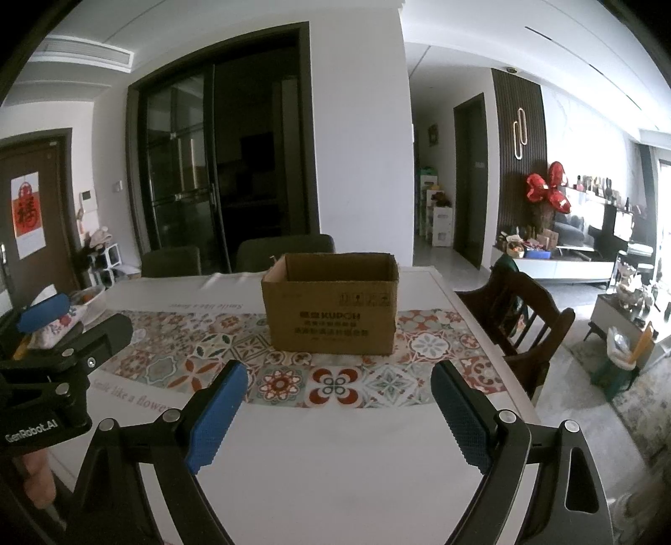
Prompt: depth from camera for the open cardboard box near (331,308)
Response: 42.4 cm.

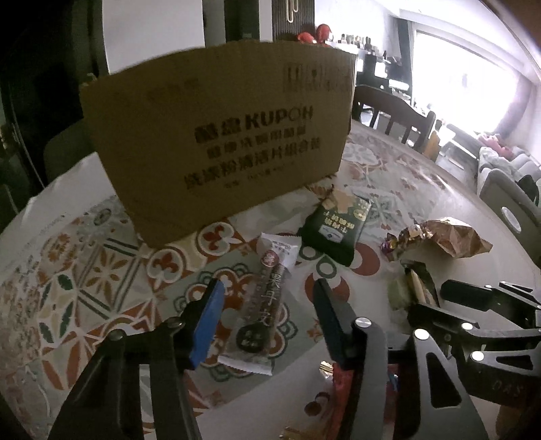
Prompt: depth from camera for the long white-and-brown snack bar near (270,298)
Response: 12.7 cm.

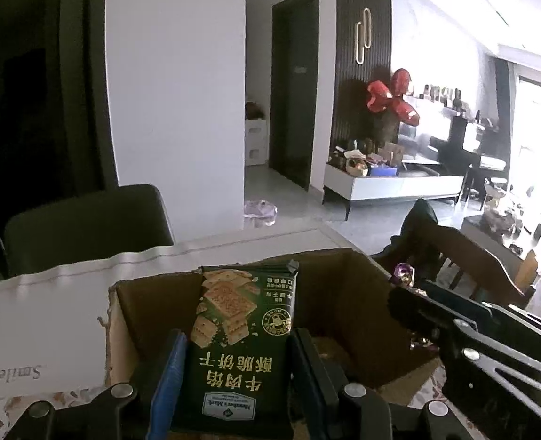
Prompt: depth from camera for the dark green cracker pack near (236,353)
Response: 10.7 cm.

